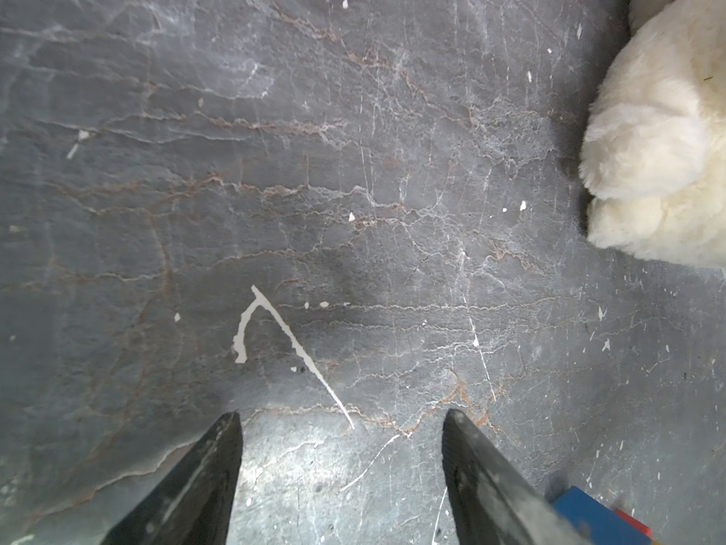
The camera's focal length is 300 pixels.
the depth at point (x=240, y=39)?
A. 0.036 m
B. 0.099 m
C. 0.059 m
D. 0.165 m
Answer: B
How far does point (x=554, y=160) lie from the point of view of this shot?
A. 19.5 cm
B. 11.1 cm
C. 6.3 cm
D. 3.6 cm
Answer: A
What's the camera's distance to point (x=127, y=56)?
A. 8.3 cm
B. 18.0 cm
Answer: A
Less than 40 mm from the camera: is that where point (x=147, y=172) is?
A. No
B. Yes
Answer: A
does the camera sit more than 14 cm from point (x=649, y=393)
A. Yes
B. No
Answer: A
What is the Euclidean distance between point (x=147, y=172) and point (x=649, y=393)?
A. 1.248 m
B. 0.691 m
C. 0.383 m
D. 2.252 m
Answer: C
